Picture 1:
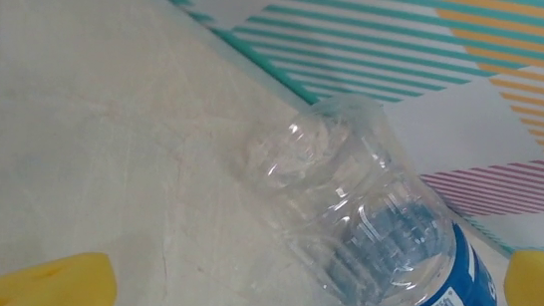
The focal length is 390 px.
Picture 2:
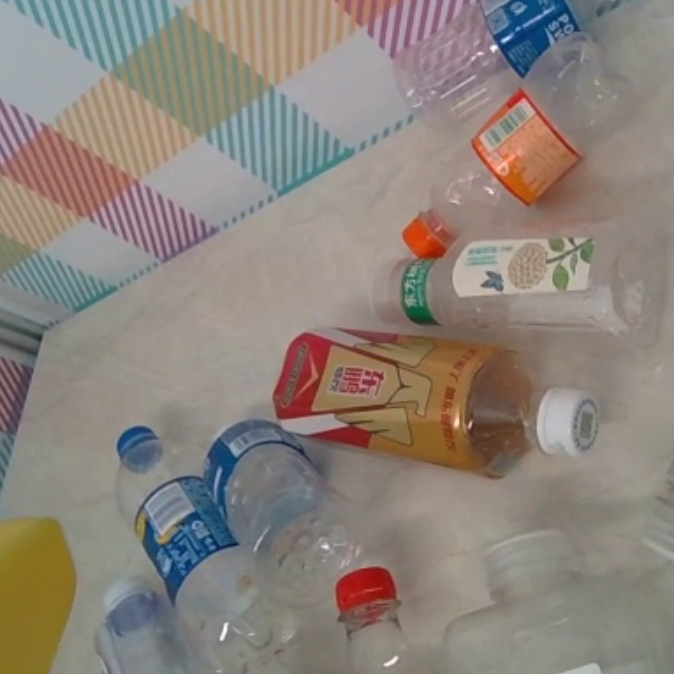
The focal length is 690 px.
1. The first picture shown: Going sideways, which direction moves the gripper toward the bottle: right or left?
right
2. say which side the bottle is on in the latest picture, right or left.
right
